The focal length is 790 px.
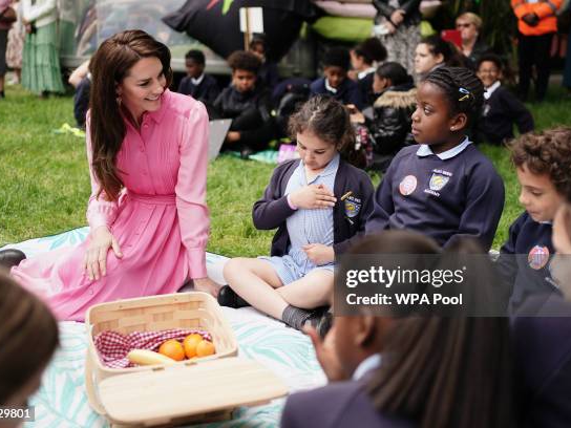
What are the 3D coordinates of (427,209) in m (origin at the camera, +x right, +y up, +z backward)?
(0.56, 0.02, -3.14)

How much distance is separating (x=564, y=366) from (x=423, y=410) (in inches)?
14.4

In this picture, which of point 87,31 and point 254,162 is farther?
point 87,31

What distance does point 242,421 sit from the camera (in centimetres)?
254

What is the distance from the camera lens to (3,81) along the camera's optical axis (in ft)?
30.0

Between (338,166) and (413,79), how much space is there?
3.79 metres

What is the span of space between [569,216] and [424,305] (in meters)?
0.35

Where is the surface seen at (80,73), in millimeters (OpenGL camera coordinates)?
(-1943, 1327, -7473)

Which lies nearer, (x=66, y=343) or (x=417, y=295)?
(x=417, y=295)

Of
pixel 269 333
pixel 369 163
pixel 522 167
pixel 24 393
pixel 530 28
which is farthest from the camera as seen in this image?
pixel 530 28

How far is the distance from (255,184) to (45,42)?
15.6 ft

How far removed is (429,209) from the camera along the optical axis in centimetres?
313

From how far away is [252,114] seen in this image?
21.6ft

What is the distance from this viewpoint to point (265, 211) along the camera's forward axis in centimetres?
346

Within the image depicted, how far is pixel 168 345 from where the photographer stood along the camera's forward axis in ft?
9.04

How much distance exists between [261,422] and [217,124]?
406 centimetres

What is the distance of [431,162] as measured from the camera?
3.17 metres

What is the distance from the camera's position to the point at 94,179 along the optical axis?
351cm

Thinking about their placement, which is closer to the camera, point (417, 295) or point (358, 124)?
point (417, 295)

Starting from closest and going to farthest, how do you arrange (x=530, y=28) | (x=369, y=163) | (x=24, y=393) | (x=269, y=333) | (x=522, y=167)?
(x=24, y=393), (x=522, y=167), (x=269, y=333), (x=369, y=163), (x=530, y=28)

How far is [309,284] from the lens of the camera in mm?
3261

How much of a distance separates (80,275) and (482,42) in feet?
18.8

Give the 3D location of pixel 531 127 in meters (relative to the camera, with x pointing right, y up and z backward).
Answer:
(2.02, 0.71, -6.52)
